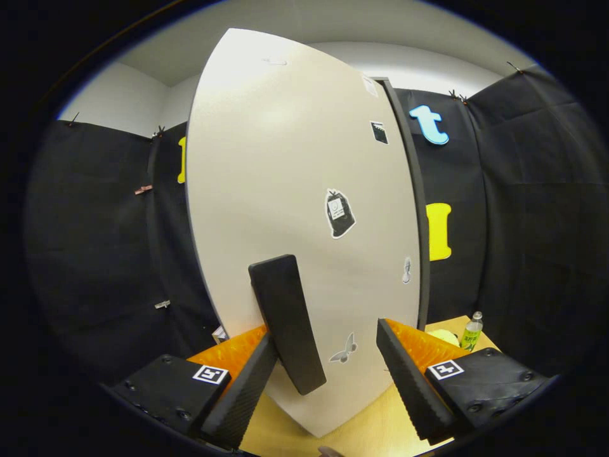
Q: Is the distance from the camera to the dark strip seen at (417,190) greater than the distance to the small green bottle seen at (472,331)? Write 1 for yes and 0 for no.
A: 0
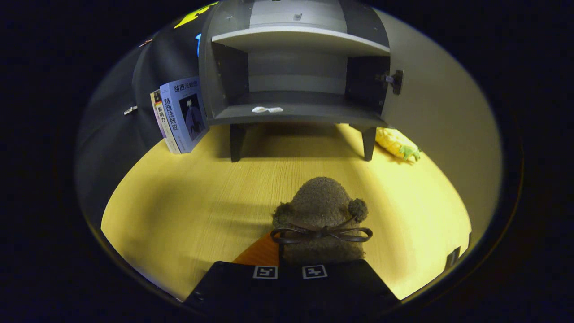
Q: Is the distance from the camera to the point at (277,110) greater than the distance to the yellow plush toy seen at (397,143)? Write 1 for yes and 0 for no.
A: 0
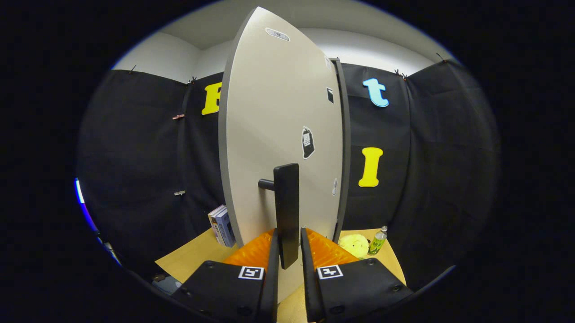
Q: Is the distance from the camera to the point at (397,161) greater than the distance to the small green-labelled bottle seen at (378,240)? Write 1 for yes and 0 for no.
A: 1
